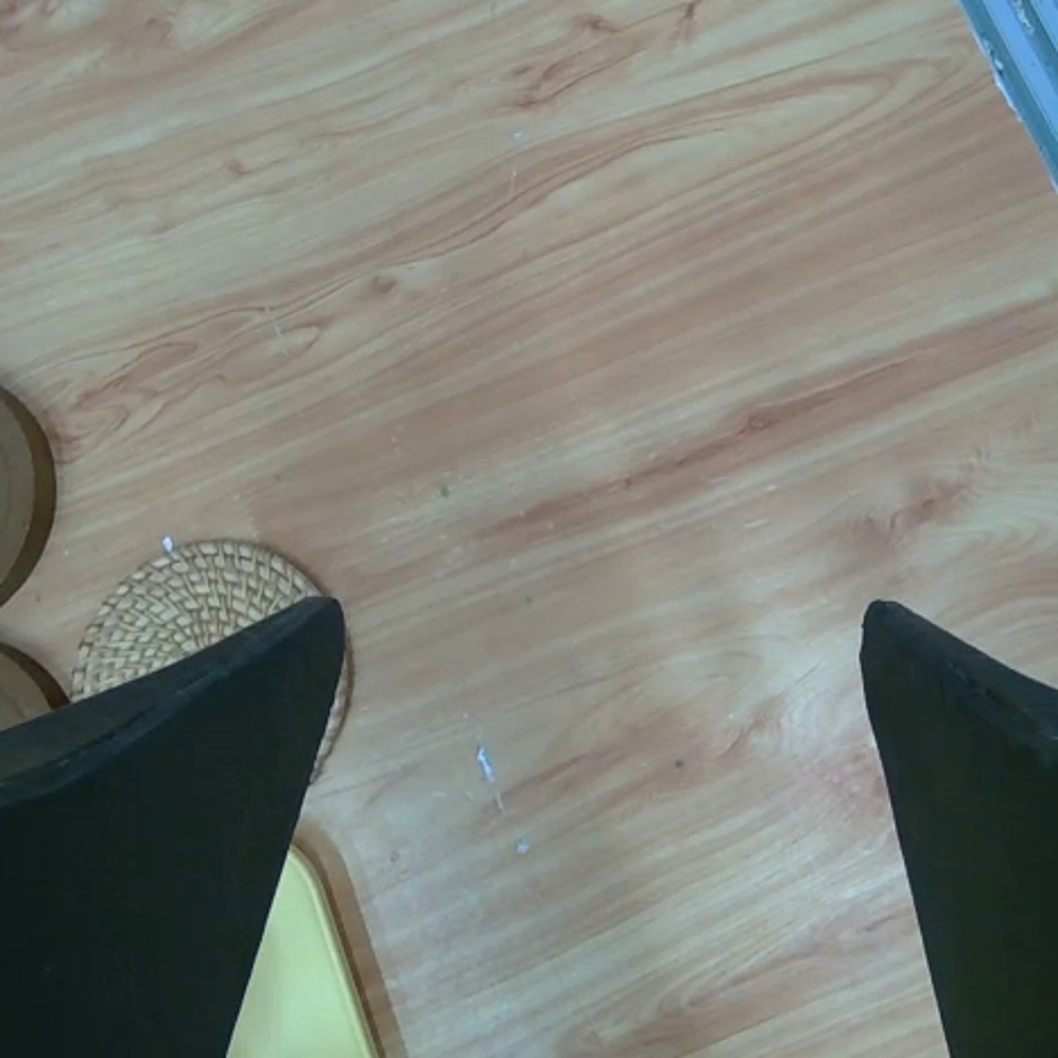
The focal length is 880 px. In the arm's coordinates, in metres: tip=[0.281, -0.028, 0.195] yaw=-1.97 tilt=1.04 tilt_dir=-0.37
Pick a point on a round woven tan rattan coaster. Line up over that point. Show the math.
Round woven tan rattan coaster: at (213, 588)
Spot straight below the gripper: (642, 645)
Offset right in the picture ≈ -0.165 m
Offset up in the picture ≈ 0.021 m
Picture right, in the arm's axes = (cos(yaw), sin(yaw)) = (cos(-1.97), sin(-1.97)) = (-0.389, -0.921)
Picture up, in the arm's axes = (-sin(yaw), cos(yaw)) = (0.921, -0.389)
Move = offset right × picture right + offset up × picture up = -0.165 × (-0.389, -0.921) + 0.021 × (0.921, -0.389) = (0.084, 0.144) m
Goal = tip + move = (0.281, -0.028) + (0.084, 0.144) = (0.365, 0.116) m
Distance to move = √(0.084² + 0.144²) = 0.167 m
Lined up to begin with (within 0.02 m)? 0.167 ≥ 0.02, so no
